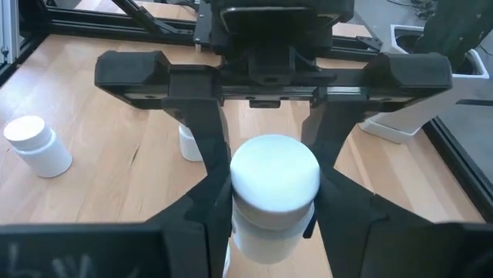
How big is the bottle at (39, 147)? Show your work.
True span ≈ 7.5 cm
Opposite edges: (15, 120), (62, 172)
Apparent span = √((62 - 15)² + (172 - 120)²) = 70 px
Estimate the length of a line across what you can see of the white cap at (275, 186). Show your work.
True span ≈ 4.0 cm
Opposite edges: (275, 134), (275, 228)
Apparent span = 228 - 134 = 94 px
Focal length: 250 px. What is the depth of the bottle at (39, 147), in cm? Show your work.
Depth = focal length · true span / apparent span = 250 · 7.5 / 70 = 26.8 cm
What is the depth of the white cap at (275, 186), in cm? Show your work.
Depth = focal length · true span / apparent span = 250 · 4.0 / 94 = 10.6 cm
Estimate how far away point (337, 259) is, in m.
0.078
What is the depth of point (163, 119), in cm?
38.7
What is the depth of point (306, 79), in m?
0.137
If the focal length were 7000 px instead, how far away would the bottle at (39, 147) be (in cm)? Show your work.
Depth = focal length · true span / apparent span = 7000 · 7.5 / 70 = 750.0 cm
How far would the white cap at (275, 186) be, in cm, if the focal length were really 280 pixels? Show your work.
Depth = focal length · true span / apparent span = 280 · 4.0 / 94 = 11.9 cm
